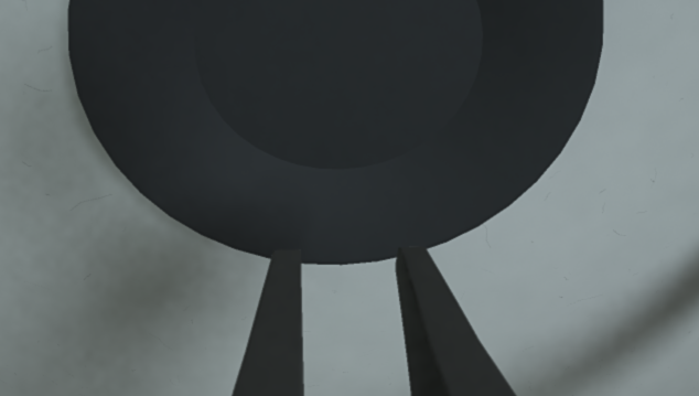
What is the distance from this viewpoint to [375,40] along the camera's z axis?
13.6 cm

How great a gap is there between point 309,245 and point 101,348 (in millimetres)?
168

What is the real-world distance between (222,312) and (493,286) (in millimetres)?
137

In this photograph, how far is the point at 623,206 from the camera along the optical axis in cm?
19.7

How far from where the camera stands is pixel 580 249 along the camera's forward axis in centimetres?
21.5

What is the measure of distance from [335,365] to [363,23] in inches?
8.00

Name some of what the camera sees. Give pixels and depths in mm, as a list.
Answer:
- plate (334, 91): 147 mm

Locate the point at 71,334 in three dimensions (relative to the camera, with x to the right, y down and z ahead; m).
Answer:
(-0.163, 0.080, 0.237)

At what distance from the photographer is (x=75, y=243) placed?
0.615ft

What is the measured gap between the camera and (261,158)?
160mm

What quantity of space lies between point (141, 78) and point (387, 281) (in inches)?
5.56

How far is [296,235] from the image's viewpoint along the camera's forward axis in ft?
0.56

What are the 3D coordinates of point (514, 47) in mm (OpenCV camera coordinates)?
(51, -46, 135)

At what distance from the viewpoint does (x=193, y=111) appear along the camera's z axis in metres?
0.14

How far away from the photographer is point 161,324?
232 mm
